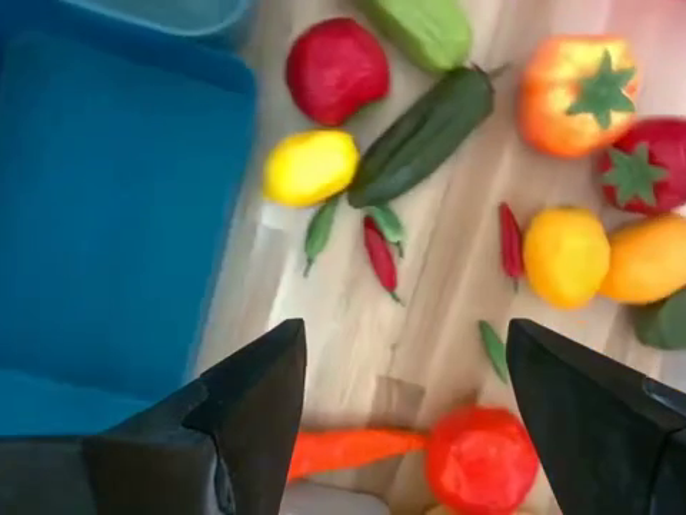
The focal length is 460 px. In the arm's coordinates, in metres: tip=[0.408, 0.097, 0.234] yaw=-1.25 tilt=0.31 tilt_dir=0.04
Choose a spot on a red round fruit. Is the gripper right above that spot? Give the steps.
Red round fruit: at (337, 69)
Going straight down, the gripper lands at: (351, 272)
Error right in the image ~ -0.011 m
Error up in the image ~ 0.125 m
Image right, in the arm's axes = (cos(yaw), sin(yaw)) = (cos(-1.25), sin(-1.25)) = (0.315, -0.949)
Image up, in the arm's axes = (-sin(yaw), cos(yaw)) = (0.949, 0.315)
Move = error right * image right + error up * image up = -0.011 * (0.315, -0.949) + 0.125 * (0.949, 0.315) = (0.115, 0.050) m
New position = tip + move = (0.408, 0.097) + (0.115, 0.050) = (0.523, 0.147) m
Length of the move = sqrt(0.115**2 + 0.050**2) = 0.125 m
Lined up (within 0.02 m)? 0.125 >= 0.02, so no
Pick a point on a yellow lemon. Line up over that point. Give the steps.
Yellow lemon: at (310, 166)
Going straight down, the gripper lands at: (351, 272)
Error right in the image ~ -0.028 m
Error up in the image ~ 0.070 m
Image right, in the arm's axes = (cos(yaw), sin(yaw)) = (cos(-1.25), sin(-1.25)) = (0.315, -0.949)
Image up, in the arm's axes = (-sin(yaw), cos(yaw)) = (0.949, 0.315)
Move = error right * image right + error up * image up = -0.028 * (0.315, -0.949) + 0.070 * (0.949, 0.315) = (0.058, 0.049) m
New position = tip + move = (0.408, 0.097) + (0.058, 0.049) = (0.466, 0.146) m
Length of the move = sqrt(0.058**2 + 0.049**2) = 0.076 m
Lined up before the move (within 0.02 m)? 0.076 >= 0.02, so no
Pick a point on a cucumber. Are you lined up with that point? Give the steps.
Cucumber: at (420, 135)
Going straight down, the gripper lands at: (351, 272)
Error right in the image ~ 0.045 m
Error up in the image ~ 0.095 m
Image right, in the arm's axes = (cos(yaw), sin(yaw)) = (cos(-1.25), sin(-1.25)) = (0.315, -0.949)
Image up, in the arm's axes = (-sin(yaw), cos(yaw)) = (0.949, 0.315)
Move = error right * image right + error up * image up = 0.045 * (0.315, -0.949) + 0.095 * (0.949, 0.315) = (0.104, -0.013) m
New position = tip + move = (0.408, 0.097) + (0.104, -0.013) = (0.512, 0.084) m
Length of the move = sqrt(0.104**2 + (-0.013)**2) = 0.105 m
Lined up (within 0.02 m)? 0.105 >= 0.02, so no
